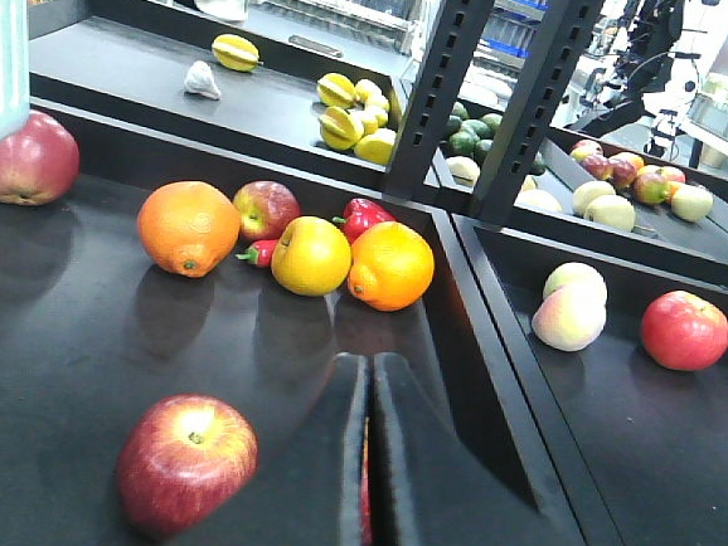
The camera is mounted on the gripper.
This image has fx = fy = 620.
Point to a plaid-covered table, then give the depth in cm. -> I'd need a view that shows the plaid-covered table, and this one doesn't.
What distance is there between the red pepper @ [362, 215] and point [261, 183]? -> Around 12.5 cm.
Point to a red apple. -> [185, 463]
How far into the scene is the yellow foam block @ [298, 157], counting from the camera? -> I don't see the yellow foam block anywhere in the frame.
